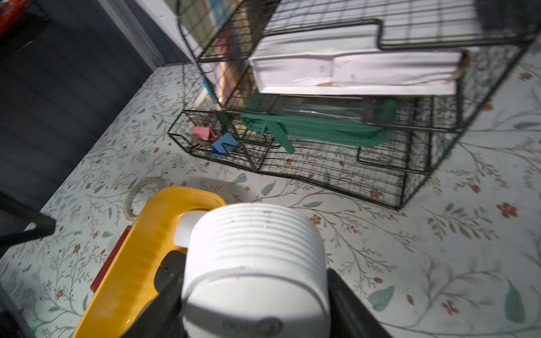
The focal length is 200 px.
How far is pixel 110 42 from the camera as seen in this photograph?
24.47 inches

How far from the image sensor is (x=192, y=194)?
0.979 ft

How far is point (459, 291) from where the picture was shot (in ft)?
0.706

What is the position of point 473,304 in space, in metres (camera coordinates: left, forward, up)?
(-0.198, 0.208, -0.123)

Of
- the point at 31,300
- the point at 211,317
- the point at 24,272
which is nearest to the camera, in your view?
the point at 211,317

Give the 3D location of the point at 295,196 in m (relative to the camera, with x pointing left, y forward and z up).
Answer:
(-0.037, 0.315, -0.040)

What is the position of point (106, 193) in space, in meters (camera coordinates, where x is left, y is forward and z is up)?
(0.396, 0.454, -0.056)

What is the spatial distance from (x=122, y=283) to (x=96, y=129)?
22.40 inches

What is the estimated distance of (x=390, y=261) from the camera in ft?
0.794

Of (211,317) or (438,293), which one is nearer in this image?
(211,317)

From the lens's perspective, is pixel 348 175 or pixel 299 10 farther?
pixel 348 175

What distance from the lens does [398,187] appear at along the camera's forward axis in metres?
0.278

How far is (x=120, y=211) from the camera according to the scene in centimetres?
41.2

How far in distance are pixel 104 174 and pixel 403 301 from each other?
0.652m

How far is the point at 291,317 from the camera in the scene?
66 millimetres

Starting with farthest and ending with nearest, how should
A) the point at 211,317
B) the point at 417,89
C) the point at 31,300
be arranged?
1. the point at 31,300
2. the point at 417,89
3. the point at 211,317

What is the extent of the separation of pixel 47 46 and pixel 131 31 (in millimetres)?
238

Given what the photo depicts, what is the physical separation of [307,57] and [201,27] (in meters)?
0.163

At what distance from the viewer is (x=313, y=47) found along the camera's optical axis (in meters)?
0.173

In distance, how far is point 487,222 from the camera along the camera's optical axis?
23.6cm

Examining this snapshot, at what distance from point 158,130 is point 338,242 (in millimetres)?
505

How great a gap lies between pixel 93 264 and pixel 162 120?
1.137 feet
